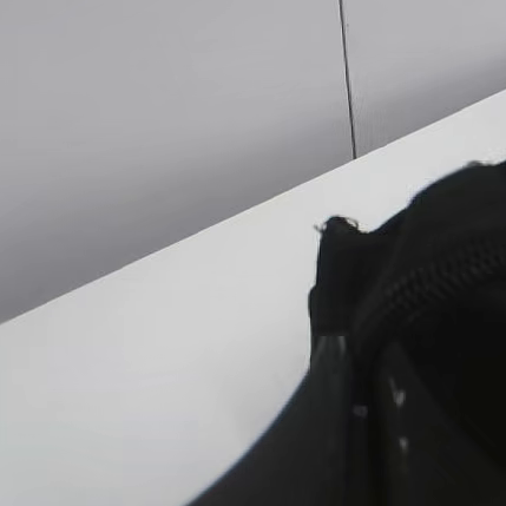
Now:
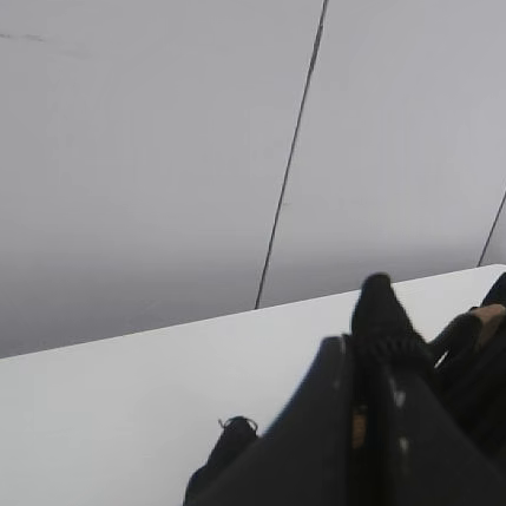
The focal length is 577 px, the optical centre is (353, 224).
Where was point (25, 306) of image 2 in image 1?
[143, 213]
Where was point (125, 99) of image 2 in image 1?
out of view
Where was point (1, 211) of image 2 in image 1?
[84, 129]
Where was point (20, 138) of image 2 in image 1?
[70, 50]
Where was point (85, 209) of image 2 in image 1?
[159, 106]
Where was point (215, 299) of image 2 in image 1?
[313, 163]
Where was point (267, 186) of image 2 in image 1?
[326, 30]
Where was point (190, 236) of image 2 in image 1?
[267, 106]
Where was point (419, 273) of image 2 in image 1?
out of view
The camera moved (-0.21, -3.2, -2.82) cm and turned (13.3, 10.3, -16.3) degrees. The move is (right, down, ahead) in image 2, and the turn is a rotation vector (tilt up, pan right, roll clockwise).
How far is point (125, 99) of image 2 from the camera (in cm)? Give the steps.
In image 1: out of view, so can't triangulate
Estimated depth ≈ 51.0 cm
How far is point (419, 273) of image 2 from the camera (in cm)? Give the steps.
In image 1: out of view, so can't triangulate
Estimated depth ≈ 91.3 cm
